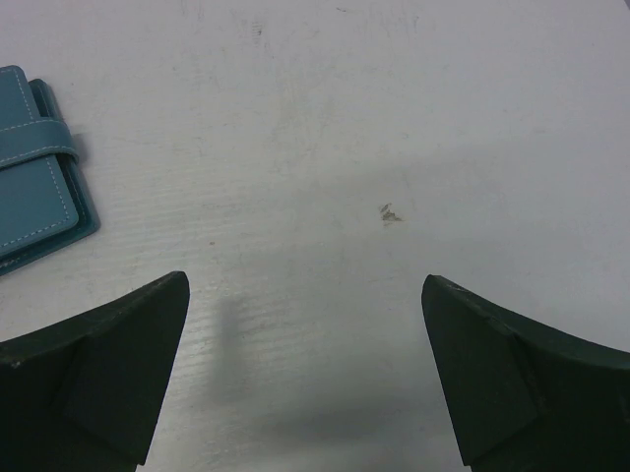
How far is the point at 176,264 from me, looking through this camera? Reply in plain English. Relative to the camera, the point at 176,264 sits at a depth of 19.1 centimeters.
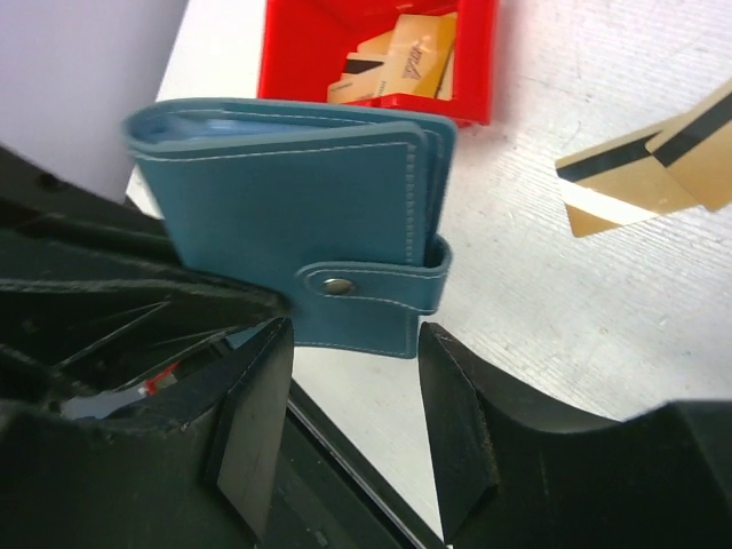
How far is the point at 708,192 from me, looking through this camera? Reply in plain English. Relative to the camera, the point at 708,192 sits at a depth of 24.5 centimeters.
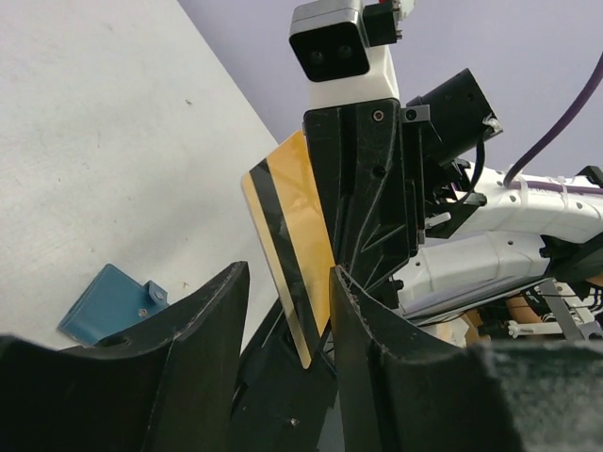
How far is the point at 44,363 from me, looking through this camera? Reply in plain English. Relative to the camera, the point at 44,363 sits at a depth of 4.0 centimeters.
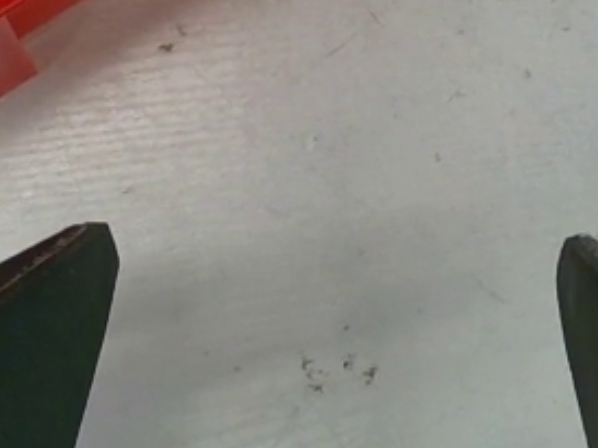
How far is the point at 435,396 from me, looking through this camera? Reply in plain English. Relative to the camera, the point at 435,396 sits at a depth of 25.2 centimeters.
